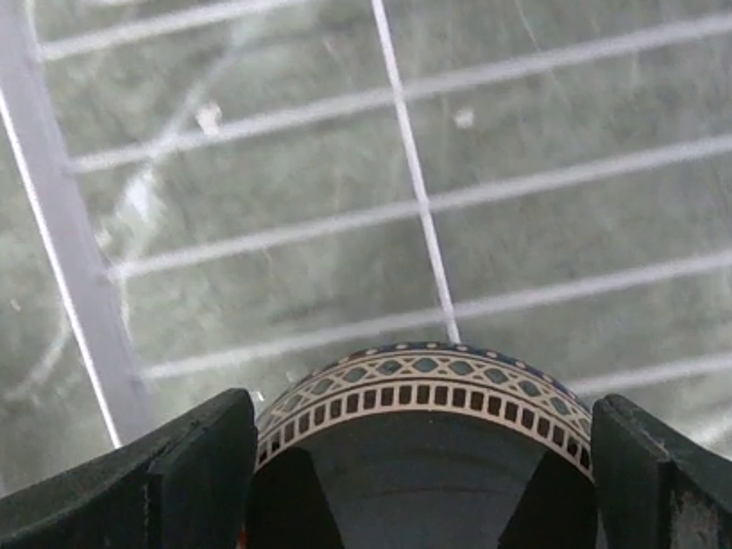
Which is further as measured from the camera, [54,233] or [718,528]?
[54,233]

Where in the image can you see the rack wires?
(401, 95)

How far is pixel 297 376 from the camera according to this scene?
228 mm

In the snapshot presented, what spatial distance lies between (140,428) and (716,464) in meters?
0.192

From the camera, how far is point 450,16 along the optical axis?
0.206 meters

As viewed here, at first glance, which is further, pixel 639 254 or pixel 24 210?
pixel 24 210

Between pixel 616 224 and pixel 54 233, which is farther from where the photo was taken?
pixel 54 233

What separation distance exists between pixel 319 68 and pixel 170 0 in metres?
0.047

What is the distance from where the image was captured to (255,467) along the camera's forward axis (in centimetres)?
14.5

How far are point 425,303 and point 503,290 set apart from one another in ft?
0.081

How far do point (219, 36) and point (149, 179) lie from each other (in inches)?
1.89

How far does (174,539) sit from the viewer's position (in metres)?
0.102

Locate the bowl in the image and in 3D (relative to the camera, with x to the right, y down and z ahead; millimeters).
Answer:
(419, 506), at (10, 44, 129)

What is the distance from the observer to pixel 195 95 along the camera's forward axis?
221mm

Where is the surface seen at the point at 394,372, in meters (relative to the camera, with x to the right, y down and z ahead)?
(0.006, 0.021, 0.150)

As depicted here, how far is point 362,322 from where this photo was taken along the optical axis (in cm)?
22.3

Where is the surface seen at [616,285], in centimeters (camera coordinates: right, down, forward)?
(7.7, 0.3, 20.9)

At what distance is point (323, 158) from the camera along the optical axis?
0.218 metres

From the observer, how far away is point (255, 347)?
229 mm
